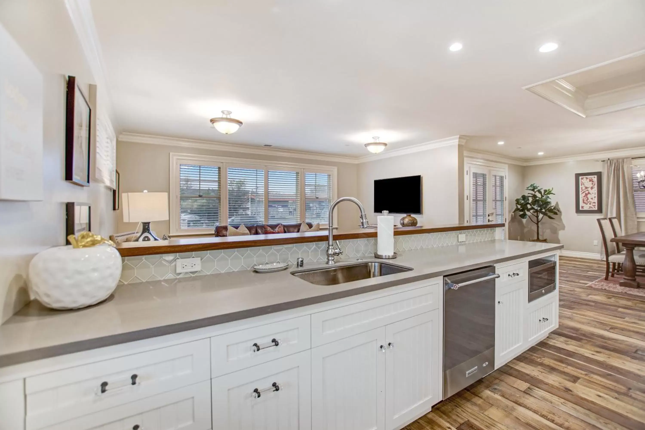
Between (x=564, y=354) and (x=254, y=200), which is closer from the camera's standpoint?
(x=564, y=354)

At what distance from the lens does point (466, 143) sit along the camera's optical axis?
5.43 metres

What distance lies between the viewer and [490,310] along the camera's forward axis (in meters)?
2.02

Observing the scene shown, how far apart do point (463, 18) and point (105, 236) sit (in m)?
3.75

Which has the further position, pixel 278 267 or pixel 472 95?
pixel 472 95

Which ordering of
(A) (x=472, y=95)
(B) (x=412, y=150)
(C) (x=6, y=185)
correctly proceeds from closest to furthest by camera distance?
(C) (x=6, y=185)
(A) (x=472, y=95)
(B) (x=412, y=150)

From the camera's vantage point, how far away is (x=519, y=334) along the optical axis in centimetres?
236

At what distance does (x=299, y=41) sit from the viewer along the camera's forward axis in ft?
6.83

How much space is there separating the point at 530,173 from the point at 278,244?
8.21 metres

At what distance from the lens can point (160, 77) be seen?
2.67 meters

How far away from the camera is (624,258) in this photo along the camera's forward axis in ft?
14.9

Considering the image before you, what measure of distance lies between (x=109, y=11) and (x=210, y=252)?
1632 mm

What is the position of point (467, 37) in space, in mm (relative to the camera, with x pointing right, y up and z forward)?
(1030, 1253, 2031)

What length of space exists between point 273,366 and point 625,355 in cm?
315

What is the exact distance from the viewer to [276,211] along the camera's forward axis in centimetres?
622

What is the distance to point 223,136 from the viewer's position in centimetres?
495

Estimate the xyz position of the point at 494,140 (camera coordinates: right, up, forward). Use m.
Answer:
(3.07, 1.34, 5.13)

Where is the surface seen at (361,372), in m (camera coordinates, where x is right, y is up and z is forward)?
(0.19, -0.77, 1.40)

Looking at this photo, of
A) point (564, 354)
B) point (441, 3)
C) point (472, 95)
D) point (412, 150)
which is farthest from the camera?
point (412, 150)

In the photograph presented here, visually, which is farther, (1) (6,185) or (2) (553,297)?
(2) (553,297)

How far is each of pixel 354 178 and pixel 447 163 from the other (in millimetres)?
2596

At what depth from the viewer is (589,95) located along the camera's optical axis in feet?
11.9

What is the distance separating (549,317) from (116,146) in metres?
5.93
